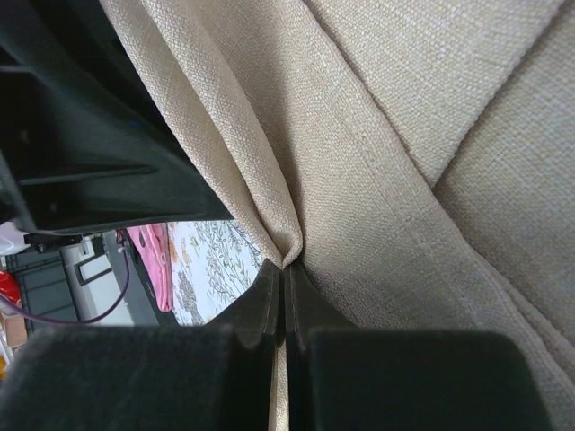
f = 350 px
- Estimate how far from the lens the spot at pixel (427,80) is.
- 3.3 inches
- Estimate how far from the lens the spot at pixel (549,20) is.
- 2.4 inches
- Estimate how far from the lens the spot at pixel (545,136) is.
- 2.7 inches
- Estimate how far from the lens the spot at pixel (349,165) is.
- 4.1 inches
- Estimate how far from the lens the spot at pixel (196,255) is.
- 11.3 inches
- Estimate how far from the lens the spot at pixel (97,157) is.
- 5.4 inches
